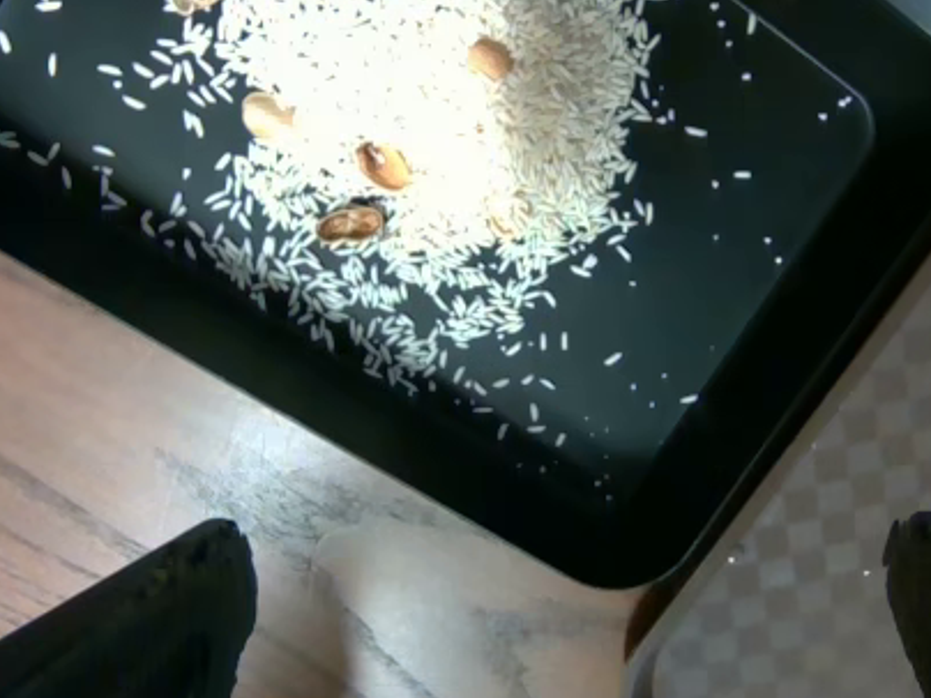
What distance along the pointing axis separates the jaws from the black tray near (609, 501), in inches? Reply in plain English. Still 5.2 inches.
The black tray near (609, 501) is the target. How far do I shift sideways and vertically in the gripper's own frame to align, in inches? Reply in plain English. Move the gripper 0.6 inches right and 4.3 inches down.
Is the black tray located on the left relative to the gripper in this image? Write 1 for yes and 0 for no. 0
